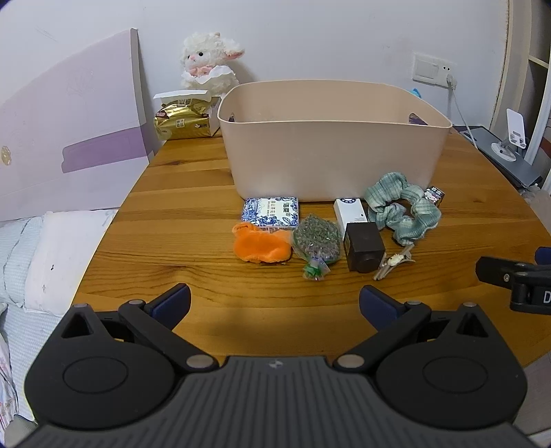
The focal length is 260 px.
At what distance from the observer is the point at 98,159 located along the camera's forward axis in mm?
637

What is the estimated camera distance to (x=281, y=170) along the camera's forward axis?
11.32 inches

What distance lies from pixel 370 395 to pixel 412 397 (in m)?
0.010

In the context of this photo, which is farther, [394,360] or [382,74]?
[382,74]

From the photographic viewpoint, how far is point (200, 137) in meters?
0.506

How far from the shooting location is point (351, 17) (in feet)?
1.613

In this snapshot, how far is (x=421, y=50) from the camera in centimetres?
53.2

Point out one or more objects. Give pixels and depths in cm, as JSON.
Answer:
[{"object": "bin", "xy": [331, 151], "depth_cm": 26.7}, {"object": "gold tissue pack", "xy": [183, 122], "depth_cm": 48.1}, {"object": "desk", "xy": [193, 241], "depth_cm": 29.2}]

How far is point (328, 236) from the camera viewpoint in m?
0.253

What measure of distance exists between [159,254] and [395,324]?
26.9 centimetres

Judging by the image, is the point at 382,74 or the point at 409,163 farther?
the point at 382,74

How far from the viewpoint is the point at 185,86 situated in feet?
1.701

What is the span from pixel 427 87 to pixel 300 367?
2.805 feet

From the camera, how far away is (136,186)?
0.389 m

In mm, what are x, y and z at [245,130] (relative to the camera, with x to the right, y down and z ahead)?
(-32, -96, 250)

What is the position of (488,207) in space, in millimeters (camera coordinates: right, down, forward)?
(345, -26, 310)

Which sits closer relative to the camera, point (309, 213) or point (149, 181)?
point (309, 213)

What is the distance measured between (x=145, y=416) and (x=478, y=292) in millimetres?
310
